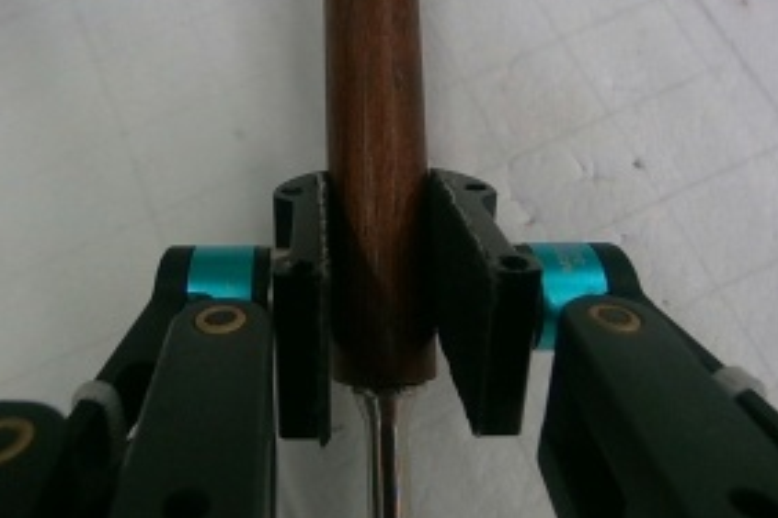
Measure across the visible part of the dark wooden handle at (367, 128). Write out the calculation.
Actual size: about 1.4 cm
Edges: (330, 130), (424, 127)
Apparent size = sqrt((424 - 330)^2 + (130 - 127)^2) = 94 px
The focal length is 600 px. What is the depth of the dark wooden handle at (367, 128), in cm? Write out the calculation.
Depth = focal length * actual size / apparent size = 600 * 1.4 / 94 = 8.9 cm
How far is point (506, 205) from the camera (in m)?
0.121
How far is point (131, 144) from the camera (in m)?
0.130
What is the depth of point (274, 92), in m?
0.130
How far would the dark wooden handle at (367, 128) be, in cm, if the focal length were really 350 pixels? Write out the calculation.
Depth = focal length * actual size / apparent size = 350 * 1.4 / 94 = 5.2 cm
